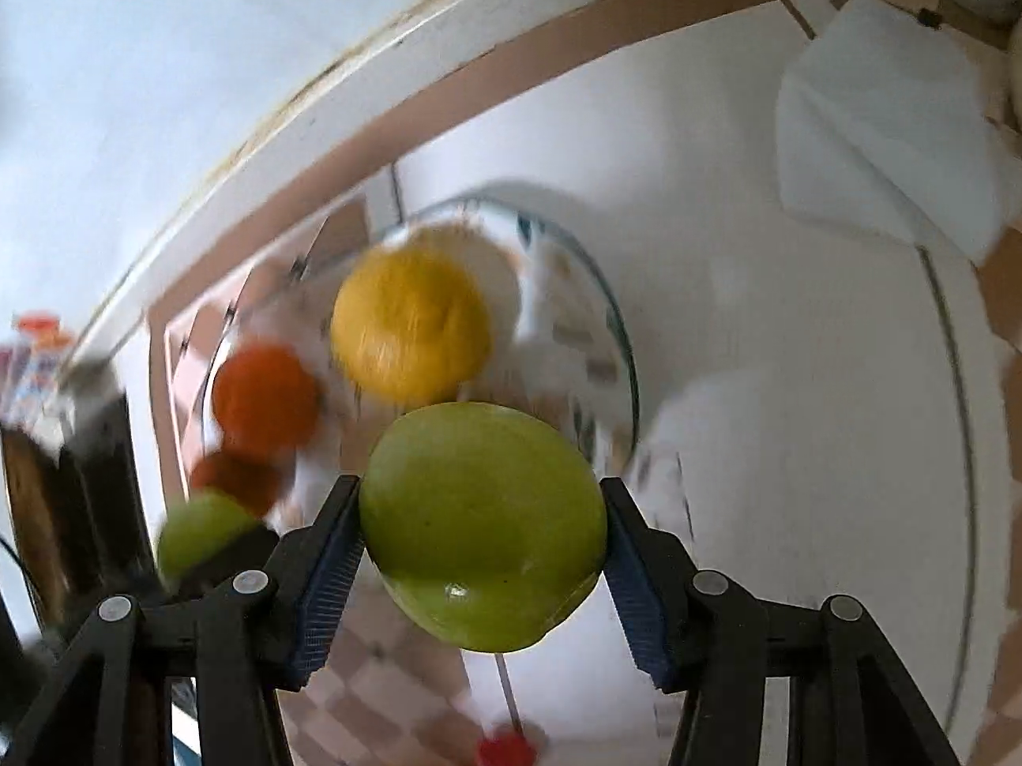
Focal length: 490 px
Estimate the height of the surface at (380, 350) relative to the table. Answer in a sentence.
Its height is 64 millimeters.
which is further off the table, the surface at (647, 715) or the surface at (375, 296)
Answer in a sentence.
It's the surface at (375, 296).
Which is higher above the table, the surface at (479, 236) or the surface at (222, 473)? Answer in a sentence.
It's the surface at (222, 473).
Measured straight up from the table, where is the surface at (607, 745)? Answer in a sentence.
Its height is 0 millimeters.
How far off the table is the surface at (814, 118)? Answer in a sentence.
Its height is 16 millimeters.
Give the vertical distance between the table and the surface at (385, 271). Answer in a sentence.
Its height is 63 millimeters.
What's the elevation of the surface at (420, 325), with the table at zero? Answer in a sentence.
Its height is 60 millimeters.
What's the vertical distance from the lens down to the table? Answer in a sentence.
The camera is at 194 millimeters.
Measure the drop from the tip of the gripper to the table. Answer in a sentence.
The drop is 80 millimeters.
